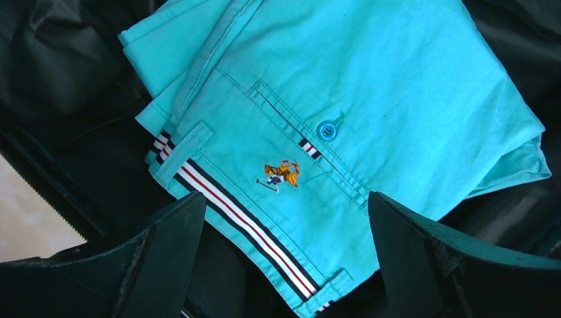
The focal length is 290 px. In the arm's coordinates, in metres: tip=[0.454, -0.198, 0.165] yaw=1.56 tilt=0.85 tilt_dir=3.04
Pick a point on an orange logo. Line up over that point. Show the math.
Orange logo: pixel (281, 175)
Spot straight below the gripper: (273, 180)
Offset right in the picture ≈ 0.006 m
Offset up in the picture ≈ 0.004 m
Picture right, in the arm's axes = (cos(yaw), sin(yaw)) = (cos(1.56), sin(1.56)) = (0.011, 1.000)
Picture up, in the arm's axes = (-sin(yaw), cos(yaw)) = (-1.000, 0.011)
Move = offset right × picture right + offset up × picture up = 0.006 × (0.011, 1.000) + 0.004 × (-1.000, 0.011) = (-0.004, 0.006) m
Goal = tip + move = (0.454, -0.198) + (-0.004, 0.006) = (0.450, -0.192) m
Distance to move = √((-0.004)² + 0.006²) = 0.007 m
Lined up before moving (within 0.02 m)? 0.007 < 0.02, so yes
